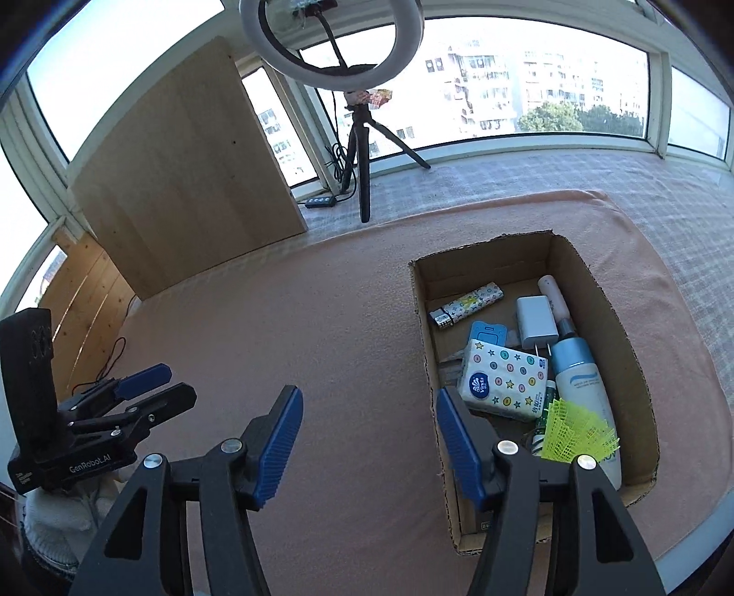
I need the actual distance from the yellow shuttlecock at (578, 431) to the open cardboard box at (610, 312), not the on-screen one. (Unit: cm) A rough figure will do. Return JSON.
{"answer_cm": 10}
Measure the straight-line distance from the black tripod at (360, 151) to the blue card holder at (487, 333). (Unit: cm) A rough figure will do. Return JSON.
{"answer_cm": 33}
Give me the depth of the white tube at (553, 291). (Unit: cm) A rough figure will do. Return JSON.
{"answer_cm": 24}
is the yellow shuttlecock at (578, 431) nearer to camera compared to the patterned lighter at (466, 305)
Return JSON.
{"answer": true}
Please determine whether the blue card holder at (487, 333) is closer to the camera than the blue-and-white bottle at (581, 381). Return JSON.
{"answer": false}
Is the camera closer to the white charger at (536, 321) than to the wooden board at (184, 174)? Return JSON.
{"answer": true}
